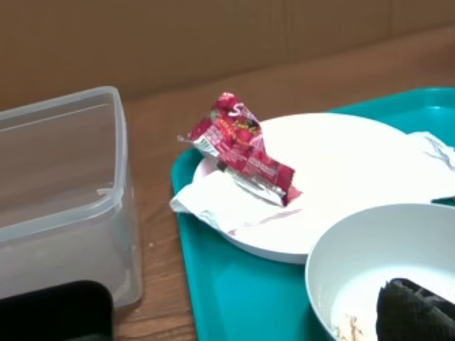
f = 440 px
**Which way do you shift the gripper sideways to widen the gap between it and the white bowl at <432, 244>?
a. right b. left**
b.

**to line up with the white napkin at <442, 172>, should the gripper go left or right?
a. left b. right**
b.

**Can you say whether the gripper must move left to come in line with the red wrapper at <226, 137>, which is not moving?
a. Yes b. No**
b.

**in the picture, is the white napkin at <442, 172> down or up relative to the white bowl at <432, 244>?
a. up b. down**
a.

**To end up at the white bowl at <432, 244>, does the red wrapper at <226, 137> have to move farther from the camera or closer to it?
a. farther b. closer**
b.

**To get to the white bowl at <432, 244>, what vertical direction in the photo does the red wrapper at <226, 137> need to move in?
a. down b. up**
a.

